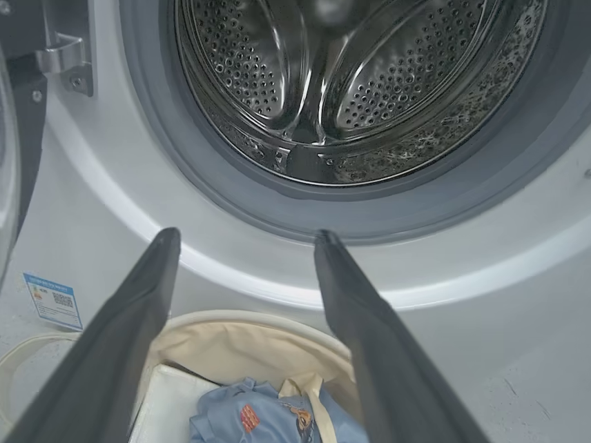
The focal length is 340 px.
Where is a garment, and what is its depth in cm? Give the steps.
Position in the image: (251, 424)
Edge pixels: (191, 417), (352, 417)
Apparent size = 352 − 191 = 161 px
True size ≈ 15.9 cm
Depth = focal length × true size ÷ apparent size = 340 × 15.9 ÷ 161 = 33.6 cm
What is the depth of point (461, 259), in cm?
32.6
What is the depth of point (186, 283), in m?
0.38
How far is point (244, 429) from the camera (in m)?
0.30
